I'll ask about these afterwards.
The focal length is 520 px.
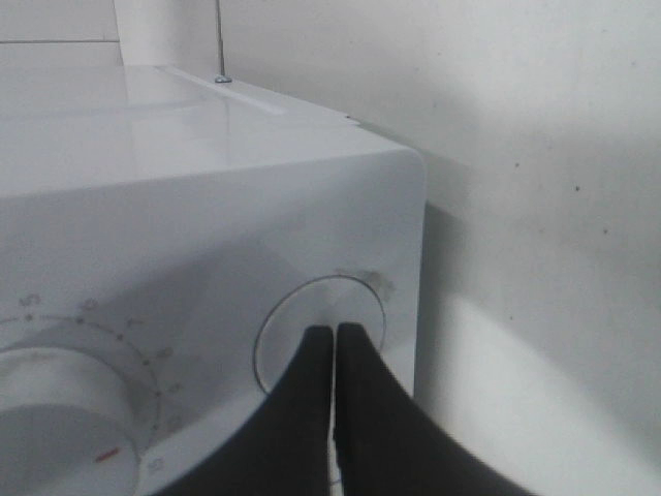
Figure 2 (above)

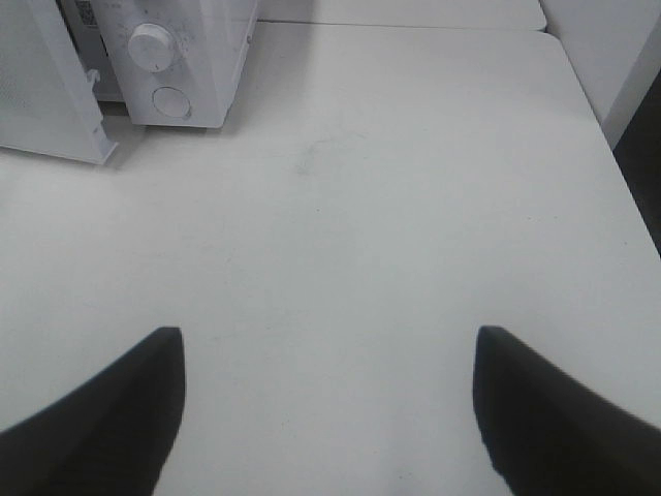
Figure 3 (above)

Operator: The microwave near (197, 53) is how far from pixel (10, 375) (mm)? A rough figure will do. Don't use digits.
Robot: Two hundred ninety-five millimetres.
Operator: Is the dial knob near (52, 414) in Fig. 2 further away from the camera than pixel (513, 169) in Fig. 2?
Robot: No.
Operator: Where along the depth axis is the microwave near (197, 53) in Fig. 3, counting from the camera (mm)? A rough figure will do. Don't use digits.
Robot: Four hundred fifty-eight millimetres.
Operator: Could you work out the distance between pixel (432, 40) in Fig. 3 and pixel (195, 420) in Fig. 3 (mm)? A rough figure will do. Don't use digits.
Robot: Five hundred twenty-seven millimetres.
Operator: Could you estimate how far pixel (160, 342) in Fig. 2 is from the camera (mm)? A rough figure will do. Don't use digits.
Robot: One hundred seven millimetres.
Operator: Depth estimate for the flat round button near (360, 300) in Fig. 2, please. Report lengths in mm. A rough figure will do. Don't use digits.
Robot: One hundred twenty-six millimetres.
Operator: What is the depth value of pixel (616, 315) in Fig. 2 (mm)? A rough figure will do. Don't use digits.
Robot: One hundred four millimetres.
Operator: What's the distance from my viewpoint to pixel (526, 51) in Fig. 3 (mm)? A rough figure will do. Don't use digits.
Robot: Six hundred forty-seven millimetres.
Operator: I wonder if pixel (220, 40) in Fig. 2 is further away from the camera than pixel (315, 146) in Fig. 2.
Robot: Yes.
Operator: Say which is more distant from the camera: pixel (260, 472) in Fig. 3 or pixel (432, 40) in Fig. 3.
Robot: Pixel (432, 40) in Fig. 3.
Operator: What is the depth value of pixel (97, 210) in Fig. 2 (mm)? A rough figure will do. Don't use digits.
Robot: Ninety-four millimetres.
